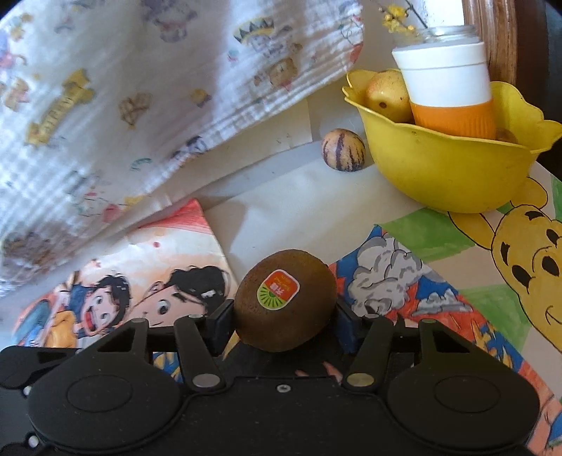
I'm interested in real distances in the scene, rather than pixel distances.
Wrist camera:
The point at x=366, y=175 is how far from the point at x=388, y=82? 10.6 cm
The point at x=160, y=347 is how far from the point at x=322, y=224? 18.5 cm
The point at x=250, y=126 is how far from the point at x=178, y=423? 23.8 cm
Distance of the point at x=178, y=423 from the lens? 4.1 cm
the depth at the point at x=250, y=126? 22.9 cm
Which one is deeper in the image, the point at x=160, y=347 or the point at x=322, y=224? the point at x=322, y=224
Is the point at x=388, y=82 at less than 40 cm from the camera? yes
